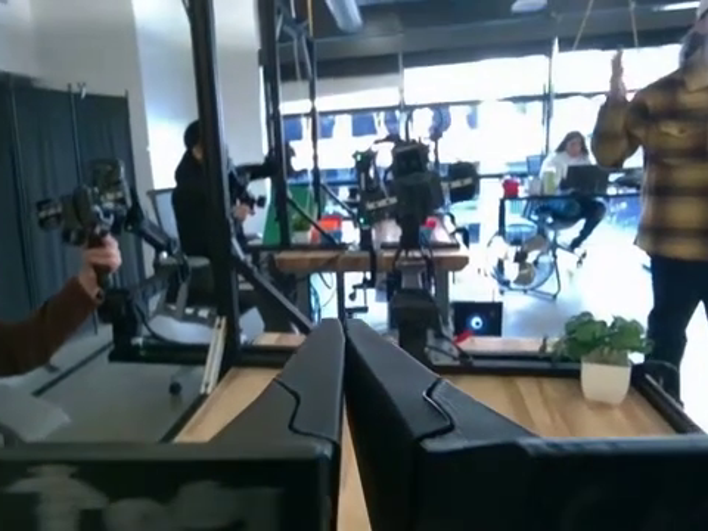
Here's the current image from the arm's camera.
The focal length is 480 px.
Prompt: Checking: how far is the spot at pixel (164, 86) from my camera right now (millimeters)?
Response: Roughly 3717 mm from the viewpoint.

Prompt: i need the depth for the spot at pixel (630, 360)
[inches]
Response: Maybe 31.2 in.

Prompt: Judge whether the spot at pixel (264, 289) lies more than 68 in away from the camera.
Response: No.

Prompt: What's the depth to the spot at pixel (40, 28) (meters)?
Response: 3.203 m, roughly.

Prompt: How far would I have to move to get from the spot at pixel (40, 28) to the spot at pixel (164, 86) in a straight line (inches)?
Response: It comes to 36.2 in.

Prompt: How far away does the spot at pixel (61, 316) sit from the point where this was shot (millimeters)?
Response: Its depth is about 811 mm.

